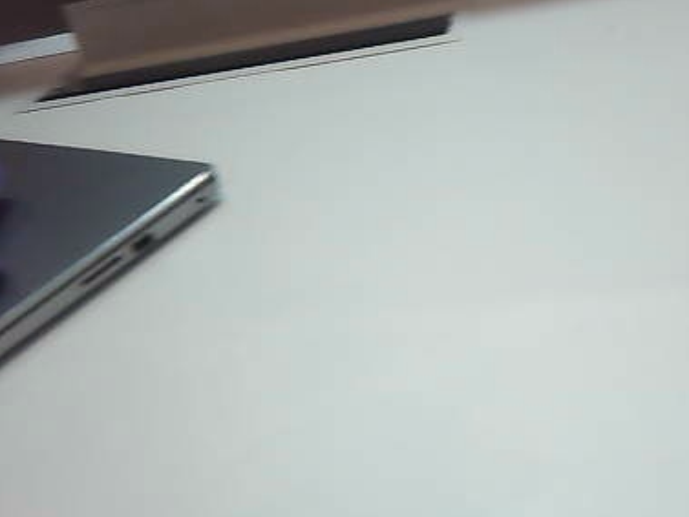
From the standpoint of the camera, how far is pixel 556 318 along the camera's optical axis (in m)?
0.326

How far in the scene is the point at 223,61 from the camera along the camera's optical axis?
2.448 feet

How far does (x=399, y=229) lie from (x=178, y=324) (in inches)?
4.60

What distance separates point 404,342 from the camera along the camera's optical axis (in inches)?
13.40

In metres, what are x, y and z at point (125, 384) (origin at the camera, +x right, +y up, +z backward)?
(-0.095, -0.055, -0.368)

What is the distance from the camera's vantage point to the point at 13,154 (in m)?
0.603

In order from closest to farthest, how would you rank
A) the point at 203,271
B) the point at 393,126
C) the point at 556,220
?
the point at 556,220
the point at 203,271
the point at 393,126

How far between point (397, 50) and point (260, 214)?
0.794 feet

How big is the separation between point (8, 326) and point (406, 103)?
284mm

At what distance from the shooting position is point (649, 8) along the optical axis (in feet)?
1.933

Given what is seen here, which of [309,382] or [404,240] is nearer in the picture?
[309,382]

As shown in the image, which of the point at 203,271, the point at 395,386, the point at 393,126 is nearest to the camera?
the point at 395,386

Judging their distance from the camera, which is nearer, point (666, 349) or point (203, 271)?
point (666, 349)

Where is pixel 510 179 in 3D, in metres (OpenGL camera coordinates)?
(0.087, 0.041, -0.433)

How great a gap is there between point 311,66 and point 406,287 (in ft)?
1.131

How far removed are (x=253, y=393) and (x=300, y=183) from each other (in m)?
0.186

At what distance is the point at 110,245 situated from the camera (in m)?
0.449

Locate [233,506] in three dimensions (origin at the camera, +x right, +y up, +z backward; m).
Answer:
(-0.039, -0.086, -0.288)

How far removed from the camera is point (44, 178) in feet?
1.802

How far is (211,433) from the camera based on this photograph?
0.324 metres

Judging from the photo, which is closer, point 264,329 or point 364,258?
point 264,329

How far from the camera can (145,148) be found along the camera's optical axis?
61.0 centimetres

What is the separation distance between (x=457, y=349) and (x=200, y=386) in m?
0.110
